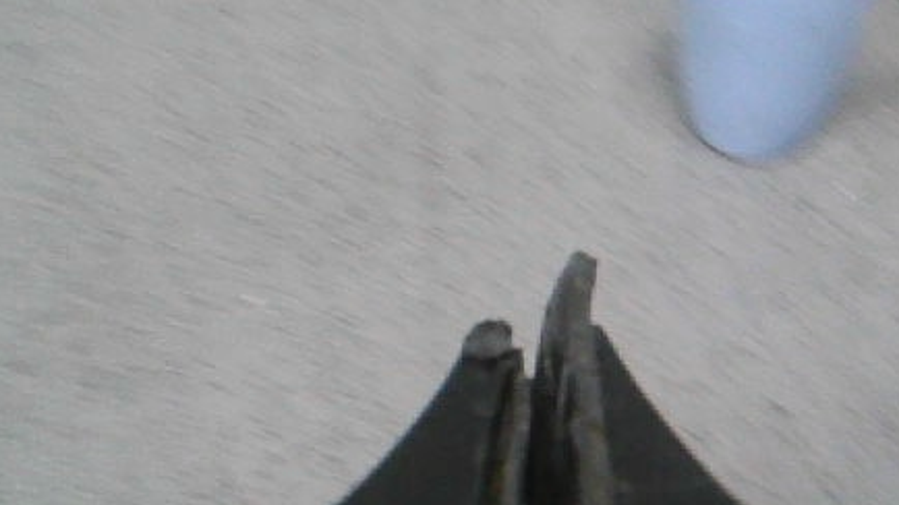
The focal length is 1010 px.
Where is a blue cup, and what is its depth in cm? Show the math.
Location: (769, 30)
Opposite edges: (683, 13), (871, 3)
Apparent size = sqrt((871 - 683)^2 + (13 - 3)^2) = 188 px
Actual size: about 7.0 cm
Depth = focal length * actual size / apparent size = 1010 * 7.0 / 188 = 37.6 cm
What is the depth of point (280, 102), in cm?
47.7
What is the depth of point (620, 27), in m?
0.512
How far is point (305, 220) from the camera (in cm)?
42.9
